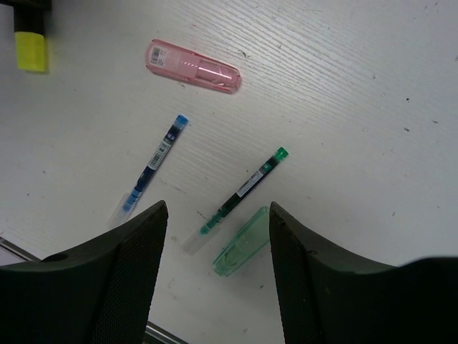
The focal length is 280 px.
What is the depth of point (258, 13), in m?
0.234
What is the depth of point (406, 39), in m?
0.220
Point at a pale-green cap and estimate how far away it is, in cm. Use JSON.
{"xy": [242, 250], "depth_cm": 26.6}
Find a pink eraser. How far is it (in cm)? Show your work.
Position in the image: (192, 66)
Edge pixels: (146, 53), (239, 84)
Size in pixels = √((239 - 146)² + (84 - 53)²) = 98 px
Physical size ≈ 8.6 cm
Distance = focal length · physical size / size in pixels = 280 · 8.6 / 98 = 24.6 cm
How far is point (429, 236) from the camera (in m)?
0.247
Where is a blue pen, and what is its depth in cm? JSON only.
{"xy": [154, 168], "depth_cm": 26.8}
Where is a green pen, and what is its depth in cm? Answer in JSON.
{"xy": [244, 190], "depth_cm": 25.7}
